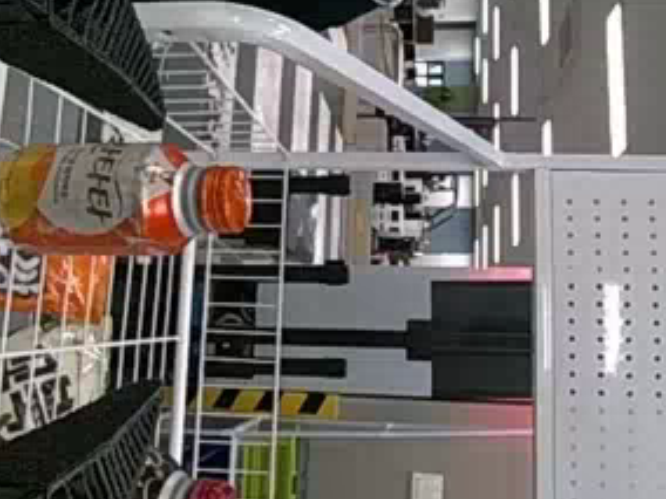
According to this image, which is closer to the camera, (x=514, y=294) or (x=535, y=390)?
(x=535, y=390)

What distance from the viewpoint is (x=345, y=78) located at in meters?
0.314

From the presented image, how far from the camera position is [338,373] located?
1642 mm

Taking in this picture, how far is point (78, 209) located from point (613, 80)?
4.341 meters

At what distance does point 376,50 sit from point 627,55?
4.520 m

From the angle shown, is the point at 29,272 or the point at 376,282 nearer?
the point at 29,272

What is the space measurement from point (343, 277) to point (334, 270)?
0.132 feet

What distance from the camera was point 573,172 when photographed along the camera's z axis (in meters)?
0.468

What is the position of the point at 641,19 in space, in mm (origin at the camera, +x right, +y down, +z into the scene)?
(2214, -1653, 3485)

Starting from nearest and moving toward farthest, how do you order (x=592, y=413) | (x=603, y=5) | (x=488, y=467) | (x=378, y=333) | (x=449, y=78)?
(x=592, y=413) → (x=378, y=333) → (x=488, y=467) → (x=603, y=5) → (x=449, y=78)

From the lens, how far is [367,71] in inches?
12.81

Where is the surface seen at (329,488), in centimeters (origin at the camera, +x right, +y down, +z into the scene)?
(-1.1, 96.1, 203.1)

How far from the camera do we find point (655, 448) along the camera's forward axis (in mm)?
427

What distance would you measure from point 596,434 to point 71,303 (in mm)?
511

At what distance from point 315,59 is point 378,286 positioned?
1.841 m

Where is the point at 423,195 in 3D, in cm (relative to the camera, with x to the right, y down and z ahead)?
(141.4, -83.8, 783.3)

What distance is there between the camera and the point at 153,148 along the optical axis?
280 mm

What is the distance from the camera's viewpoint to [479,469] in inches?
76.94

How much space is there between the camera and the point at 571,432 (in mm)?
440

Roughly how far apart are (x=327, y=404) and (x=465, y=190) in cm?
625.5

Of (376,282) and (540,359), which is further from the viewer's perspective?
(376,282)

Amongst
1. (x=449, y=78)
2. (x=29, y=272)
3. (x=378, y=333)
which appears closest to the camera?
(x=29, y=272)

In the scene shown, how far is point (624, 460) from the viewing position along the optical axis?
43.0cm
